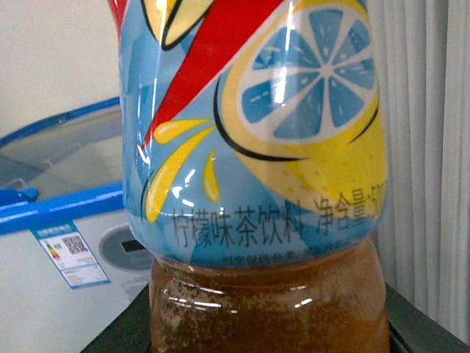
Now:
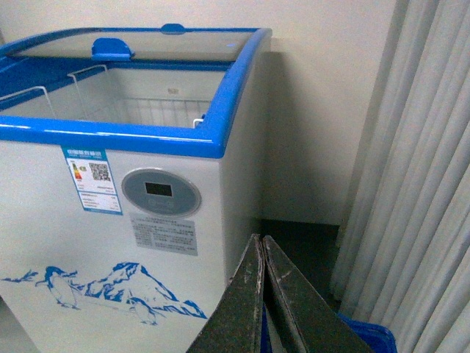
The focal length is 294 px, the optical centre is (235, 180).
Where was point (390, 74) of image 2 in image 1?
hidden
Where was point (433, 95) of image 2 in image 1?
[390, 159]
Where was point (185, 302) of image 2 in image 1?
out of view
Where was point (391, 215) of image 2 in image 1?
[395, 264]
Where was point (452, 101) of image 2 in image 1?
[405, 167]
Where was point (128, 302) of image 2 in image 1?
out of view
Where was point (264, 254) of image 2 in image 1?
on the gripper
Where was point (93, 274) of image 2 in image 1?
out of view
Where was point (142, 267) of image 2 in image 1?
out of view
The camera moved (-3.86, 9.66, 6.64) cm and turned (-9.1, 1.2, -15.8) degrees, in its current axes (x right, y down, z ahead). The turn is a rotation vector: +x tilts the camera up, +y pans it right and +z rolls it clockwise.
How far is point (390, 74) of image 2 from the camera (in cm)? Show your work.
Match in image 1: hidden, so can't triangulate
Estimated depth ~ 59.5 cm
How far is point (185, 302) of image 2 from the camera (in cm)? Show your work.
Match in image 1: out of view, so can't triangulate
Estimated depth ~ 50.4 cm
